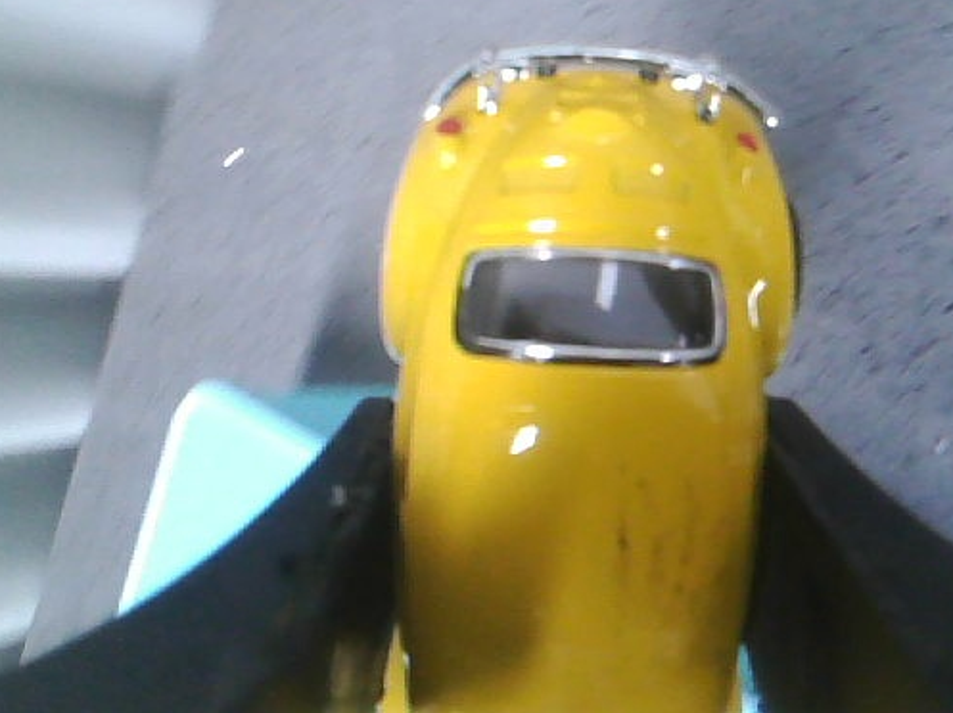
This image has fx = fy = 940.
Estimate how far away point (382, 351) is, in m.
0.382
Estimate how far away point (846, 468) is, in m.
0.097
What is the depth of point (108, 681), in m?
0.064
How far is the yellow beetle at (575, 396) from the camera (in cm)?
9.3
